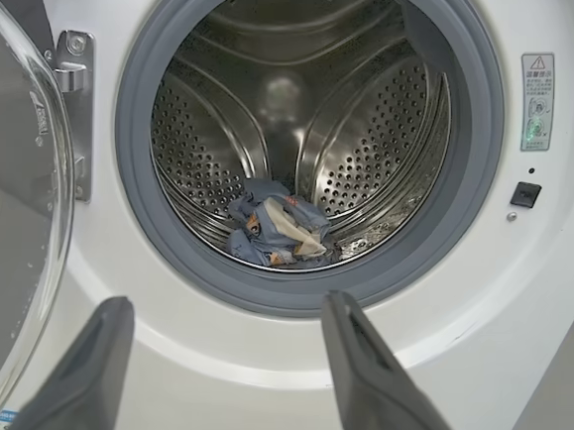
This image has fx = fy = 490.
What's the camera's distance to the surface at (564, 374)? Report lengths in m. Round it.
I'd estimate 1.06 m.
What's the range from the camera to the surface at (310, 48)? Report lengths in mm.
694 mm or so.
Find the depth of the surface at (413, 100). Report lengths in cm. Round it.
The surface at (413, 100) sits about 76 cm away.
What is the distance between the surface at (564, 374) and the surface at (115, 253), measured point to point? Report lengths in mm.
They're about 1013 mm apart.
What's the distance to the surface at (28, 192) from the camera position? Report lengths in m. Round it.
Roughly 0.26 m.
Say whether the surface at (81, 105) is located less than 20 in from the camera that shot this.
Yes.
